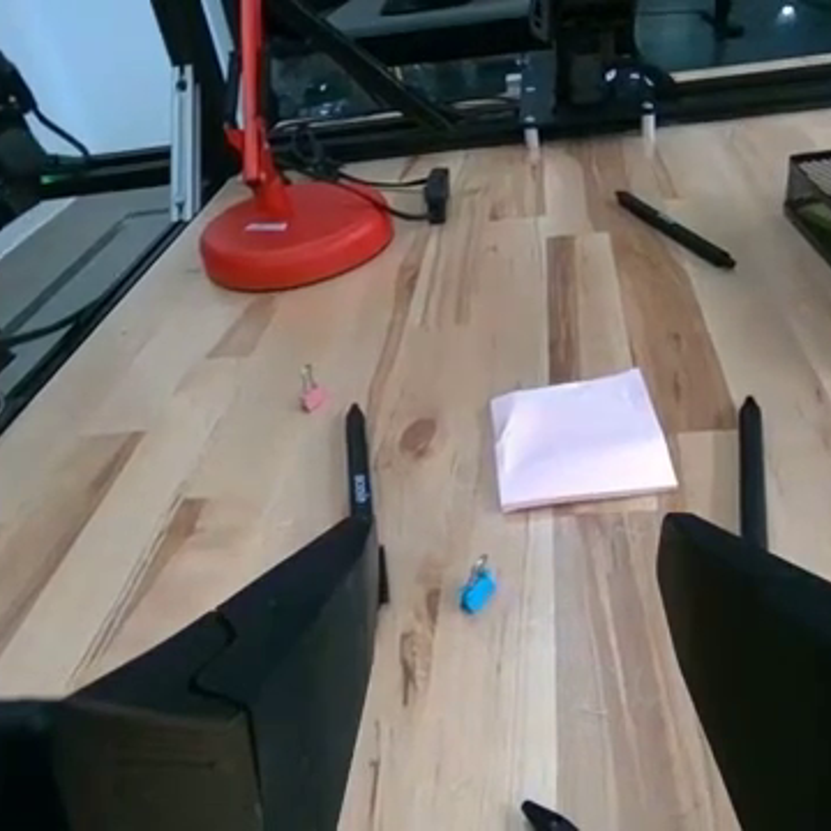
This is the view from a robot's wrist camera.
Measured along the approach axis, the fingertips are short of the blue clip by 15.1 cm.
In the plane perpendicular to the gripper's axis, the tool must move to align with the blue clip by 0.6 cm left and 10.9 cm down.
